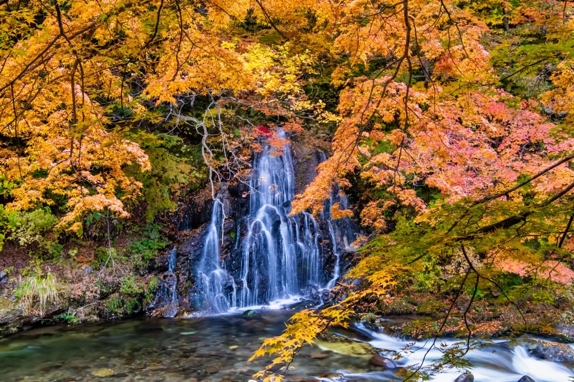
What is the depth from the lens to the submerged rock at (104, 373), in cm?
561.3
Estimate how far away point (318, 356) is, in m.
6.217
